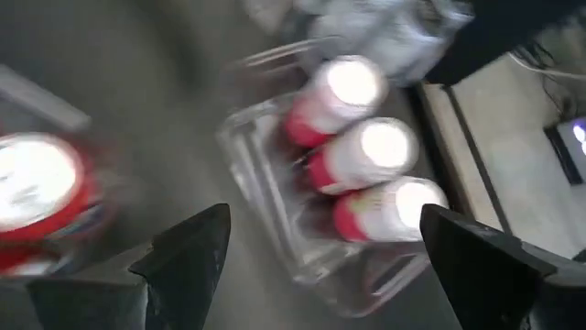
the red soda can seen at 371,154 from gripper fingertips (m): 0.178
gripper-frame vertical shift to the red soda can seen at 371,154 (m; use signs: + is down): 0.031
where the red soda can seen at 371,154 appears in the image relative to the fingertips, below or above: above
